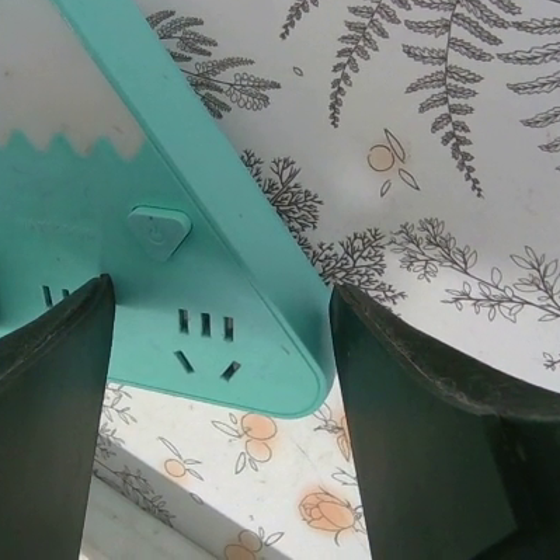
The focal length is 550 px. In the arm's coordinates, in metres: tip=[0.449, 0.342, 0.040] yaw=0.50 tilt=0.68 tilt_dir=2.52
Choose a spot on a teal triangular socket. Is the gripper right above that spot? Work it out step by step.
Teal triangular socket: pixel (202, 187)
Where the gripper would land: (225, 291)
Gap right in the picture ~ -0.002 m
Gap up in the picture ~ 0.030 m
Picture right, in the arm's axes = (cos(yaw), sin(yaw)) = (cos(0.50), sin(0.50)) = (0.878, 0.479)
Picture up, in the arm's axes = (-sin(yaw), cos(yaw)) = (-0.479, 0.878)
Move = gap right * picture right + gap up * picture up = -0.002 * (0.878, 0.479) + 0.030 * (-0.479, 0.878) = (-0.016, 0.025) m
New position = tip + move = (0.449, 0.342) + (-0.016, 0.025) = (0.433, 0.367) m
Distance to move = sqrt((-0.016)**2 + 0.025**2) = 0.030 m
Lined up (within 0.02 m)? 0.030 >= 0.02, so no
